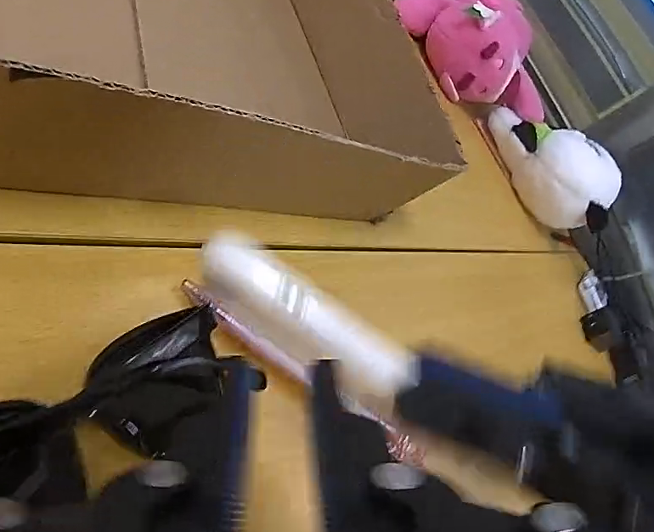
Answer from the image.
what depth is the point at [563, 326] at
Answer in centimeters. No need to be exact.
Approximately 59 cm.
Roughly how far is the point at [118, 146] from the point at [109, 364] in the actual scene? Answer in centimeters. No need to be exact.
approx 8 cm
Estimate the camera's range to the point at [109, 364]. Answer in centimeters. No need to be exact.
Looks like 18 cm.
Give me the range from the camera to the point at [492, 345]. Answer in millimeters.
The point at [492, 345] sits about 422 mm away.
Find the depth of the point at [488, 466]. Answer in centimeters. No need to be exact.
13 cm from the camera.
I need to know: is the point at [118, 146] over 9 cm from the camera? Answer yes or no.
Yes.
